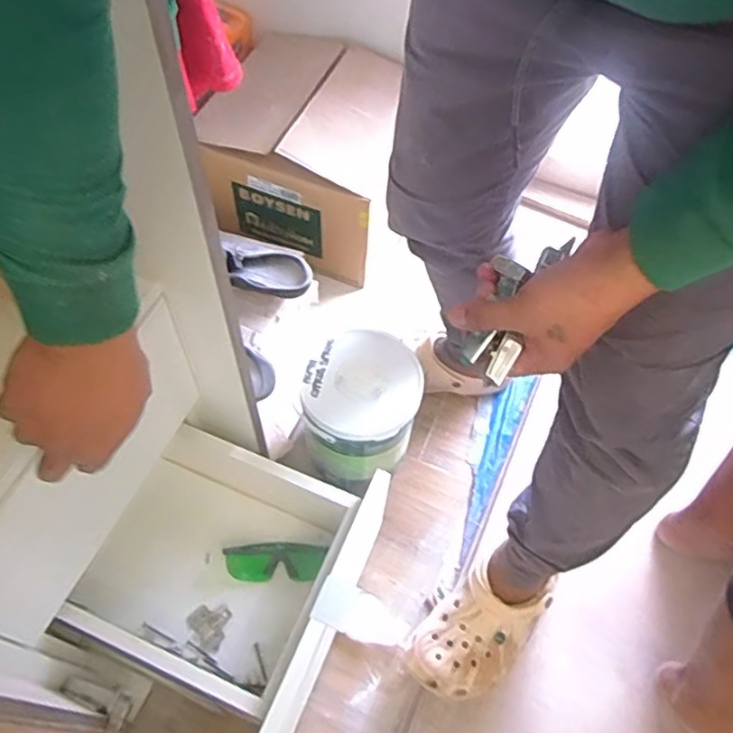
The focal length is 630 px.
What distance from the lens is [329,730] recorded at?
0.843 m

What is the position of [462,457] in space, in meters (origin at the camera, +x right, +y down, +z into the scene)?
(0.164, 0.155, 1.072)

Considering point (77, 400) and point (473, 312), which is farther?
point (473, 312)

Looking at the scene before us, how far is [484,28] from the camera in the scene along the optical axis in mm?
520

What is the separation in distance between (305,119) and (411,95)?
53.7 centimetres

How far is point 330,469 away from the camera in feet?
3.283

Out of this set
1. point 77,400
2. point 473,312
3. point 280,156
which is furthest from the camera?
point 280,156

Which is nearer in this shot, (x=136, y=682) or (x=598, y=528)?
(x=598, y=528)

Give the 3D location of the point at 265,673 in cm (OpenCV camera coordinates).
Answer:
(-13.1, 40.0, 81.7)

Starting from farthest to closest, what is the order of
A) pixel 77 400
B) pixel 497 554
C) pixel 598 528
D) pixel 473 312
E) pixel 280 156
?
pixel 280 156 > pixel 497 554 > pixel 598 528 > pixel 473 312 > pixel 77 400

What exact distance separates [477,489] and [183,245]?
59.2cm

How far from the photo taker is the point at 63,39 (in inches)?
10.30

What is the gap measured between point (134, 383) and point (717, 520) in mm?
820

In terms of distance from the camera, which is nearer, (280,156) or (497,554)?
(497,554)

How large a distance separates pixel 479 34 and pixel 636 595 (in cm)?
77.0

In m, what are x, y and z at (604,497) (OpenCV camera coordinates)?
(0.243, 0.134, 0.643)

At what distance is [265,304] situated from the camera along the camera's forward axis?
1.016 m

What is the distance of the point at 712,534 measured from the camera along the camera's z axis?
898mm

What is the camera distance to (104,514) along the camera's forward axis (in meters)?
0.739

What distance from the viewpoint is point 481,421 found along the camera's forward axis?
3.623ft

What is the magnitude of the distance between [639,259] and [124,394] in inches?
13.83

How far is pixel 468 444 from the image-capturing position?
108.3cm

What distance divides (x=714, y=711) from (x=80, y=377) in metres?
0.764
